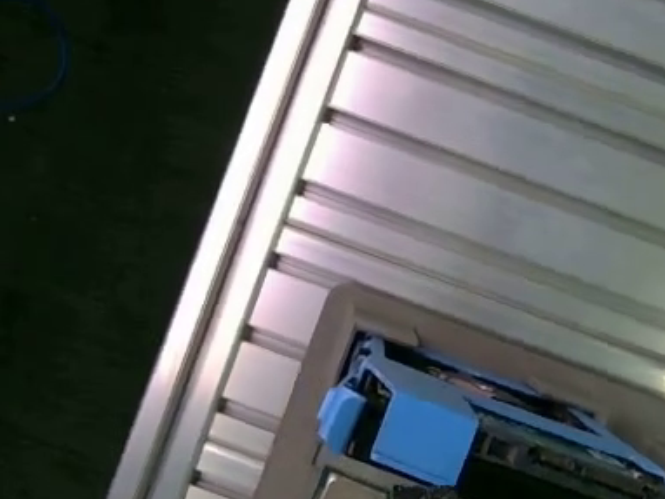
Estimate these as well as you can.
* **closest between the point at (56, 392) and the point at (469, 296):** point at (469, 296)
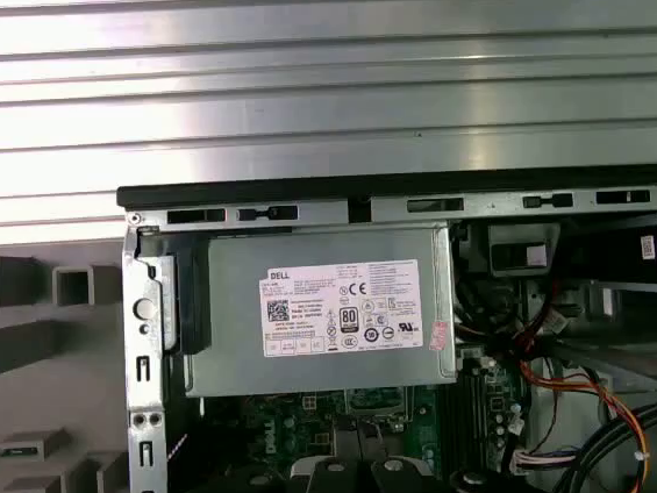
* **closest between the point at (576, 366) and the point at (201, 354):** point at (201, 354)
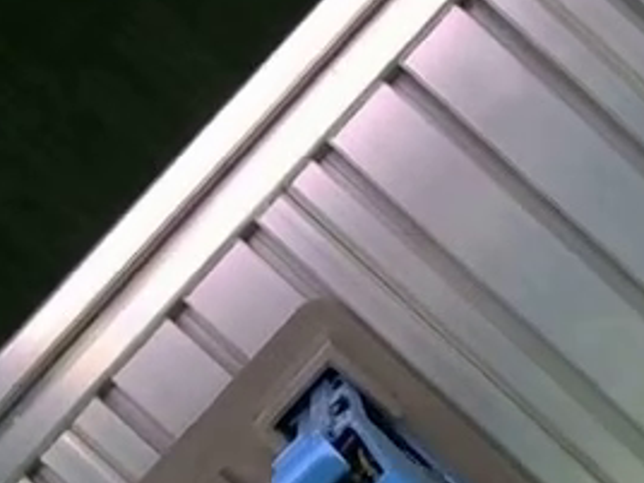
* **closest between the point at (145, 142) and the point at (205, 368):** point at (205, 368)
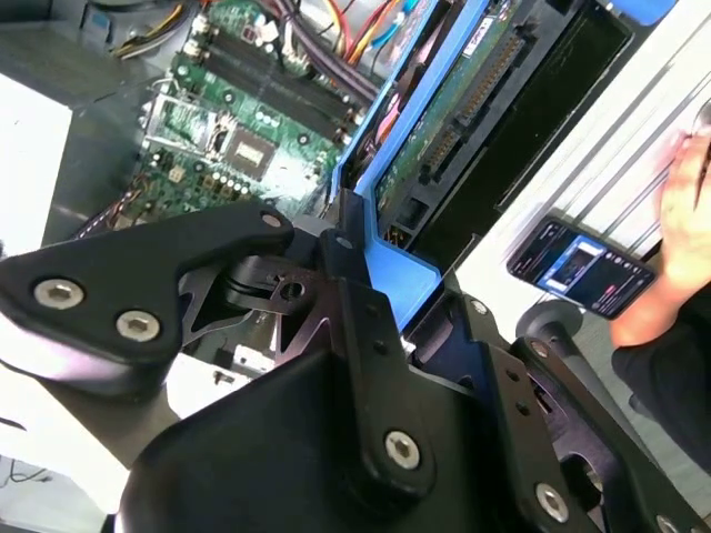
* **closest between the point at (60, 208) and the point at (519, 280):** point at (60, 208)
